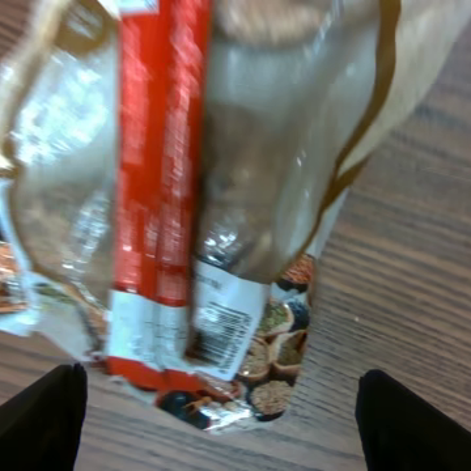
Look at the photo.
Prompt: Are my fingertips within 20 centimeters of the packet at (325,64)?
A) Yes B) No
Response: A

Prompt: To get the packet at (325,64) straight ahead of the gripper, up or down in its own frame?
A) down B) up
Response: B

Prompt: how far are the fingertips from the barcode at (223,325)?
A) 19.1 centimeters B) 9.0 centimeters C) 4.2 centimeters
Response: C

